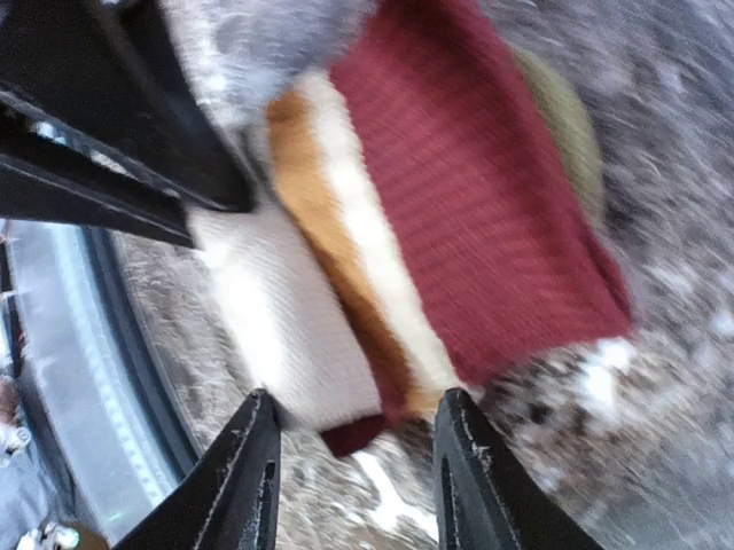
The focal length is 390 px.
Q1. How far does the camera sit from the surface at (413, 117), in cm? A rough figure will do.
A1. 7 cm

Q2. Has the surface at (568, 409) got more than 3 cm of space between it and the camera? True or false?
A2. true

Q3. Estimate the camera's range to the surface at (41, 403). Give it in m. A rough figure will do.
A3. 0.68 m

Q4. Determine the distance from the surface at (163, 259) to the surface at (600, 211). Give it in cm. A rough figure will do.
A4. 16 cm

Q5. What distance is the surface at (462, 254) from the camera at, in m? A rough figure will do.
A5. 0.07 m

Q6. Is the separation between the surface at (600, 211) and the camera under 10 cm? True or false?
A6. true

